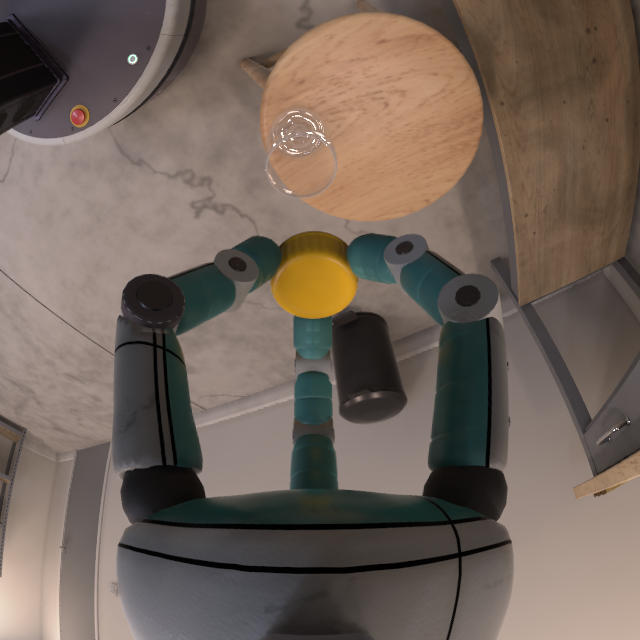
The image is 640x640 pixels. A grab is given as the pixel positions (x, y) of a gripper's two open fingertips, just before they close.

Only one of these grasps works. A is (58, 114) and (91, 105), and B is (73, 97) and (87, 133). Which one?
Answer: B

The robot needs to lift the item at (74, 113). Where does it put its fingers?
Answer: [[72, 100], [86, 131]]

